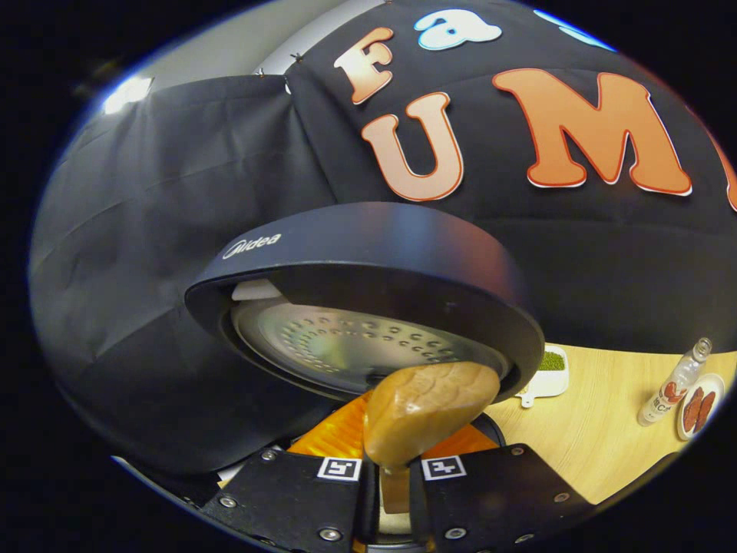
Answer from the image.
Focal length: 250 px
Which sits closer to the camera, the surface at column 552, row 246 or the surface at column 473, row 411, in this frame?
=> The surface at column 473, row 411
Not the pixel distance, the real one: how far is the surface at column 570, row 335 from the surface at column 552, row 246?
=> Around 26.8 centimeters
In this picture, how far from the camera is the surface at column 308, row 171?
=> Around 78.0 centimeters
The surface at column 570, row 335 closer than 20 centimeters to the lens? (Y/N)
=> N
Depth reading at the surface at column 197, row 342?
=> Around 58.3 centimeters
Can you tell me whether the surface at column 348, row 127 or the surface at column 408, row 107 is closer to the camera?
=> The surface at column 408, row 107
